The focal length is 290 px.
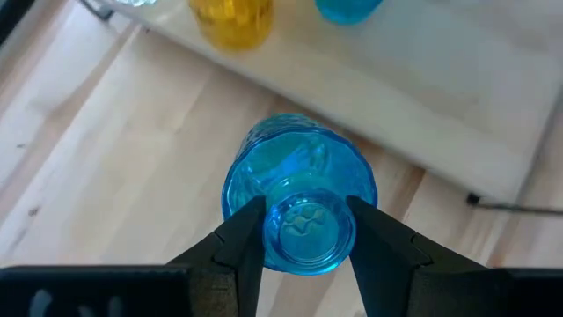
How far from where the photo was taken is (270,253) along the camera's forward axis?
0.09 m

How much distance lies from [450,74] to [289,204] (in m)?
0.21

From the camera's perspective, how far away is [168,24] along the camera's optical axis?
228 millimetres

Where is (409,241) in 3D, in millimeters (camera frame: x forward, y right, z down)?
(69, 31, 20)

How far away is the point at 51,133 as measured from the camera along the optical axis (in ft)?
0.85

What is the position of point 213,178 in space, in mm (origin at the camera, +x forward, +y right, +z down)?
(261, -64, 16)

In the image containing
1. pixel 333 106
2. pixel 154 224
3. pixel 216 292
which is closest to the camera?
pixel 216 292

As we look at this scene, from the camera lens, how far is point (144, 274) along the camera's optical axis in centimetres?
3.4

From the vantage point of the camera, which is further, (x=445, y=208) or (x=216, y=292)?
(x=445, y=208)

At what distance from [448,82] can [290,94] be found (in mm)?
130

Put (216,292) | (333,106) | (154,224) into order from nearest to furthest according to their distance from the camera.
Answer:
(216,292) → (333,106) → (154,224)

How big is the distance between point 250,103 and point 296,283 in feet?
0.56

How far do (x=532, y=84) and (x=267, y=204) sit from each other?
0.27m

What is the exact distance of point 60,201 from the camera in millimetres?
253

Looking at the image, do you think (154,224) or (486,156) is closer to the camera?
(486,156)

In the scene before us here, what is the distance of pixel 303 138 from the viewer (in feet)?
0.37

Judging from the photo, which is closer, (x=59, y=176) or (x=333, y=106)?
(x=333, y=106)

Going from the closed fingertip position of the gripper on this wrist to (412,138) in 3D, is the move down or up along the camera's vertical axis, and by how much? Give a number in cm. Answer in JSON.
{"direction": "up", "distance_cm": 3.7}

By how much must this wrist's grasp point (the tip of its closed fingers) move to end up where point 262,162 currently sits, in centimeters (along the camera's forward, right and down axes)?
(0.2, -1.8, -1.8)

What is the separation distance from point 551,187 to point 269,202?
0.32 m

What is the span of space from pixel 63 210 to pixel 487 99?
0.38 meters

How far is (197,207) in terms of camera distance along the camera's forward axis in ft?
0.84

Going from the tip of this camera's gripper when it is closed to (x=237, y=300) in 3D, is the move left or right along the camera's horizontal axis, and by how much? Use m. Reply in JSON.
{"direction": "left", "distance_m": 0.020}

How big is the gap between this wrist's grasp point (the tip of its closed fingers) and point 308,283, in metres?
0.17

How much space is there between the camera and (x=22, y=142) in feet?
0.84

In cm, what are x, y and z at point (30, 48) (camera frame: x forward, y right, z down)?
(26.6, -23.9, -10.6)

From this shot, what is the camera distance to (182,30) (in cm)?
22.8
